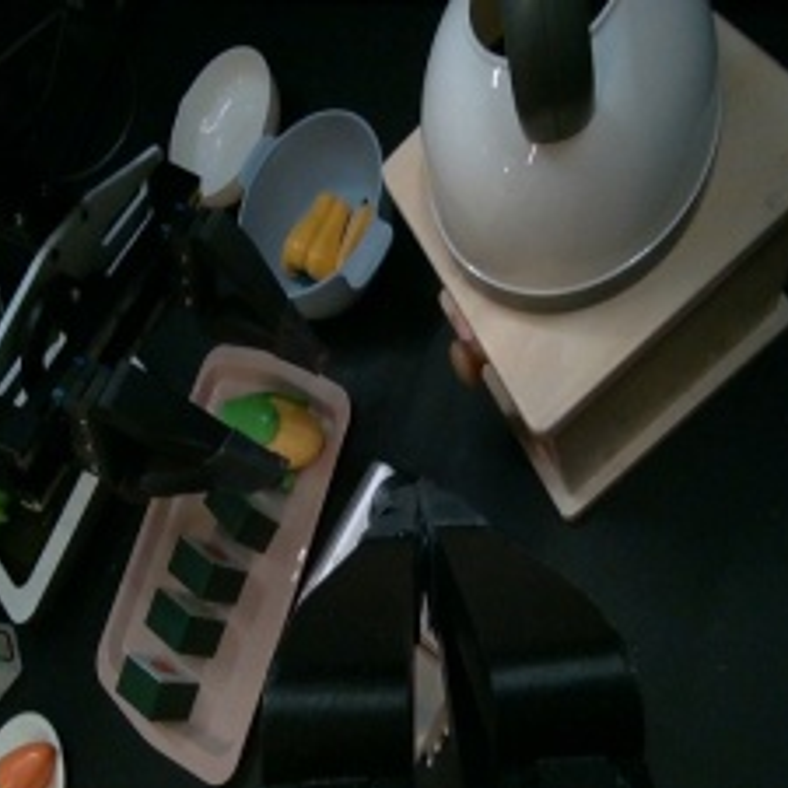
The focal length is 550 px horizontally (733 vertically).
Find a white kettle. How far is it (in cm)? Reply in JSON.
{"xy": [569, 145], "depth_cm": 18.8}
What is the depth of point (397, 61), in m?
0.473
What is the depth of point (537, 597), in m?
0.088
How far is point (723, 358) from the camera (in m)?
0.294
